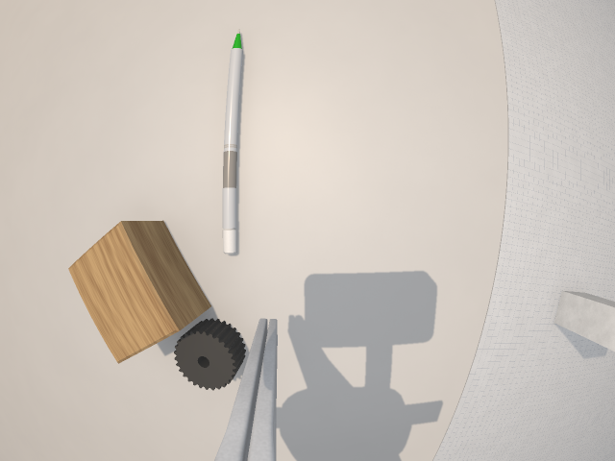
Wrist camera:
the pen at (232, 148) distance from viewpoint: 152 millimeters
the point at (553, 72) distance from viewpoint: 959 millimeters
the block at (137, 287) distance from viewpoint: 119 millimeters
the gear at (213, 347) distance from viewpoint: 140 millimeters
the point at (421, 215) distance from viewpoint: 154 millimeters
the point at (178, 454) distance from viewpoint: 169 millimeters
